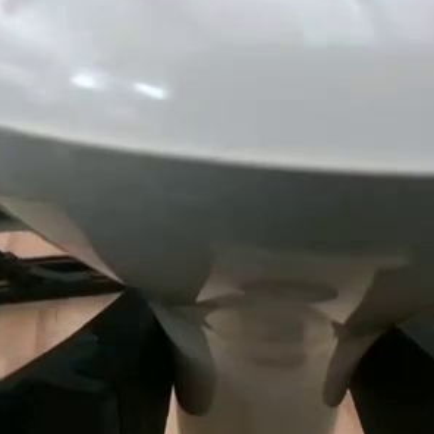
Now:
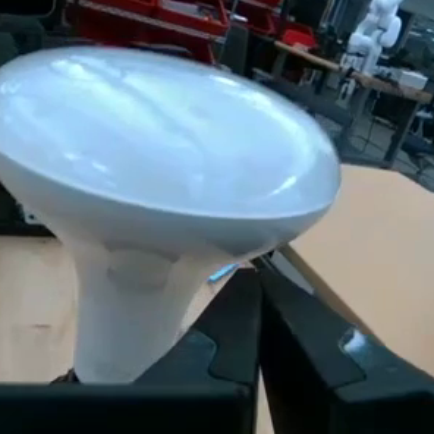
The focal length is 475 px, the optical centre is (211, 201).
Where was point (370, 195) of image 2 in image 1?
out of view
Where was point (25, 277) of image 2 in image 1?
hidden
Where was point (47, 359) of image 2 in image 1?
hidden
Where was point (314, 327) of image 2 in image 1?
on the gripper
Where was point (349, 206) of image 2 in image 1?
out of view
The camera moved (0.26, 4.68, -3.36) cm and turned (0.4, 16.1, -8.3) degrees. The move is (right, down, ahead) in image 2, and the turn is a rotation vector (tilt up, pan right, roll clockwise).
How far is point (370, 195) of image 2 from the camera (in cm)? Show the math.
In image 1: out of view, so can't triangulate
Depth by eye ≈ 117.1 cm
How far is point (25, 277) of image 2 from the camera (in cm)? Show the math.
In image 1: hidden, so can't triangulate
Depth by eye ≈ 53.7 cm
